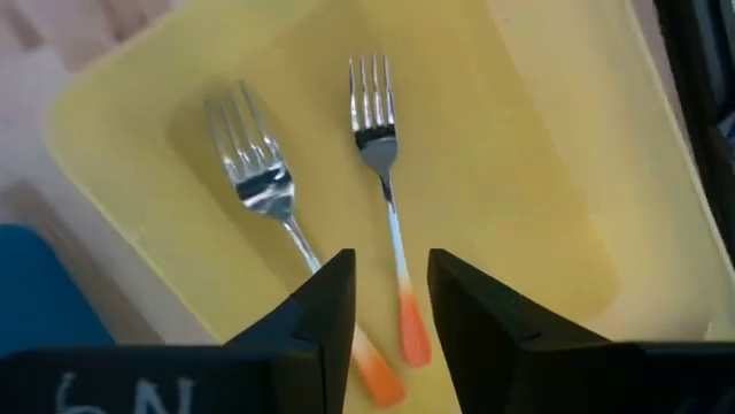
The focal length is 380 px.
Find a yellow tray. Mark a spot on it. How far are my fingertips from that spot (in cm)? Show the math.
Where the fingertips would meet: pixel (402, 270), depth ≈ 10.9 cm
Yellow tray: pixel (547, 184), depth ≈ 21.0 cm
Forward = object depth - fingertip depth = 21.0 - 10.9 = 10.1 cm
Right of the fingertips ≈ 9.1 cm
Down from the fingertips ≈ -3.1 cm
Distance = √(forward² + right² + down²) = √(10.1² + 9.1² + (-3.1)²) = 13.9 cm
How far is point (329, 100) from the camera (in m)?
0.186
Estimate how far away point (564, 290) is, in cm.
22.5
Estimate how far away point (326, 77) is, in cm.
18.3
